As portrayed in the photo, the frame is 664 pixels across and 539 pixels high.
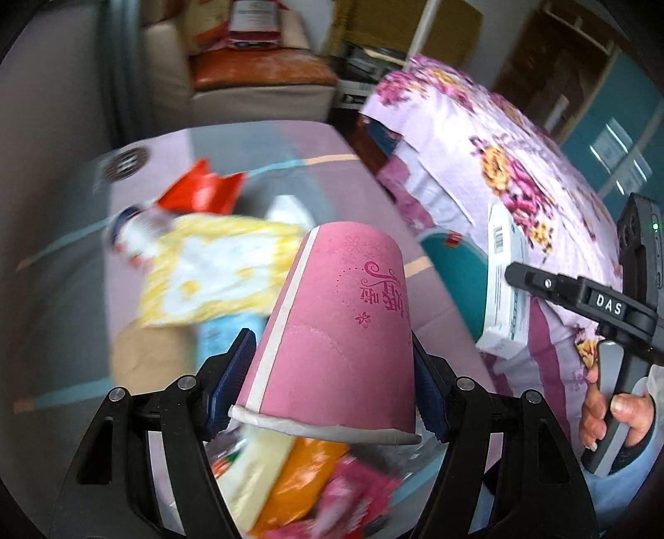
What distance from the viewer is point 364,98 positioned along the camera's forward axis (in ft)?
4.24

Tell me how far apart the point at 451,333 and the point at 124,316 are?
35.6cm

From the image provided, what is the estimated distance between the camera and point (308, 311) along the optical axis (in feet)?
0.27

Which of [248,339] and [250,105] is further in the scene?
[250,105]

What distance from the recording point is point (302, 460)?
154mm

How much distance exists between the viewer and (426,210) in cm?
67.5

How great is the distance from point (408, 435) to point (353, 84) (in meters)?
1.60

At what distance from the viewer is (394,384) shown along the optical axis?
0.229 feet

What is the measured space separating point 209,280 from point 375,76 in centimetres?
166.2

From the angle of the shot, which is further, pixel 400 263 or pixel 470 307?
pixel 470 307

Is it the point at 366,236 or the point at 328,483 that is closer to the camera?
the point at 366,236

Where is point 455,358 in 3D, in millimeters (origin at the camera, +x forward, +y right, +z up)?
(252, 150, -101)

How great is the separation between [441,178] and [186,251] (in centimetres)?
59.2

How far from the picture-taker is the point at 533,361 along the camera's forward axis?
16.29 inches

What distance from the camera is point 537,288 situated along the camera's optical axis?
5.42 inches

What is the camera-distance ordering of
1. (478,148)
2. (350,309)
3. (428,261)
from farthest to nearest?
(478,148) → (428,261) → (350,309)

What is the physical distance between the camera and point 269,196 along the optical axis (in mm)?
302

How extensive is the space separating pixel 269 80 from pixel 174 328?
3.411 ft

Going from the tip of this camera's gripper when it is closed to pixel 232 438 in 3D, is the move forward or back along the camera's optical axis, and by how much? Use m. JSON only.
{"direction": "forward", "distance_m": 0.024}

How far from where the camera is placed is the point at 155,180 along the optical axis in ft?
0.92

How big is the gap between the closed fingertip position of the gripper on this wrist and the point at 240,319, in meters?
0.09

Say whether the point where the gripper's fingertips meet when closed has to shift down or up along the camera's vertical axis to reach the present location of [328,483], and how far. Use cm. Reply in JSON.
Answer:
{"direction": "down", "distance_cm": 13.1}

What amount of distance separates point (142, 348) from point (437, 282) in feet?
1.06

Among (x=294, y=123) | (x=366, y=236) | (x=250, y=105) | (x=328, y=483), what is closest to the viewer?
(x=366, y=236)

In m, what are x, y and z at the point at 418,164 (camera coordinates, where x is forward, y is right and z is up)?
(0.610, 0.252, 0.283)

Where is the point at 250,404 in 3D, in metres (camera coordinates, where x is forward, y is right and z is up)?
(0.063, -0.021, -0.038)

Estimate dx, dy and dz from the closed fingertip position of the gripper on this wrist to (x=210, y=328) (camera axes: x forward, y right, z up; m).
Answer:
(0.047, -0.087, -0.010)
